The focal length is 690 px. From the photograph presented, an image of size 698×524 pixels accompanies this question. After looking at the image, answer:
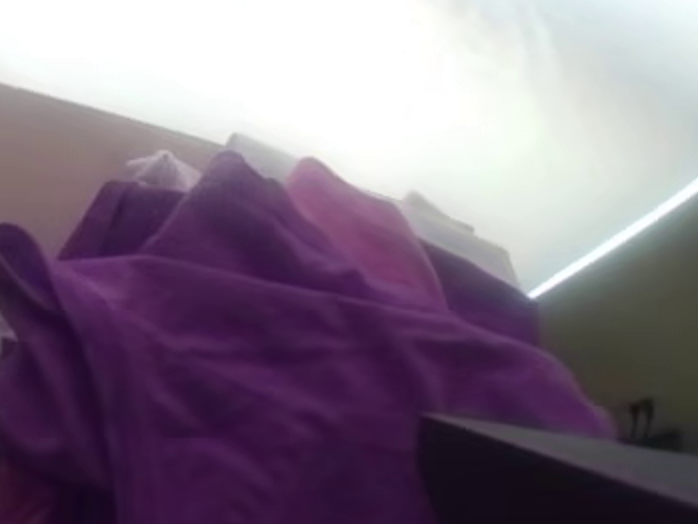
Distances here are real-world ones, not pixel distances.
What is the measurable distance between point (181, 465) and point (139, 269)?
8.4cm

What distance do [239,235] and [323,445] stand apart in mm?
100

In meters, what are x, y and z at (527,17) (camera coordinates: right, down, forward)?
(0.173, -0.224, 0.600)

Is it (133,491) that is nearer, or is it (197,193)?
(133,491)

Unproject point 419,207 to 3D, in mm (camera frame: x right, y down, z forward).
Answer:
(52, -40, 507)

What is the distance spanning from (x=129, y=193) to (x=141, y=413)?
6.30 inches

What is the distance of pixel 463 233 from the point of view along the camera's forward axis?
1.708 ft

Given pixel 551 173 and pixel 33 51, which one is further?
pixel 551 173

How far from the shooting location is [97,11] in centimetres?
58.6

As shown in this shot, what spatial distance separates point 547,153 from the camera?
74.6 cm

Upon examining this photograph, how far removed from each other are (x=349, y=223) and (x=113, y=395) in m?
0.17

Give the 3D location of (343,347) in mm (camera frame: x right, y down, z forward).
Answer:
(-2, 35, 287)

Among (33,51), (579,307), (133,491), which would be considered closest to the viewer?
(133,491)

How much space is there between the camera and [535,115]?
0.70 meters

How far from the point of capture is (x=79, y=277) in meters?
0.26

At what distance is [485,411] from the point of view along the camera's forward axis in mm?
296

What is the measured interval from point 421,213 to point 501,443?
1.380 feet

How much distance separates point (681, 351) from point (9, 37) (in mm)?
1143

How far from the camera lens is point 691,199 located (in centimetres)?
77.3

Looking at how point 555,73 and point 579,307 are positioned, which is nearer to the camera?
point 555,73

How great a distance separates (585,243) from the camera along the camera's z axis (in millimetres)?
882

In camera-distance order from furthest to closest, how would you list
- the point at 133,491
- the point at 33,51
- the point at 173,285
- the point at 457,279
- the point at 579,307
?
the point at 579,307
the point at 33,51
the point at 457,279
the point at 173,285
the point at 133,491

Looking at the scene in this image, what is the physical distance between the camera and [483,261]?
1.615ft
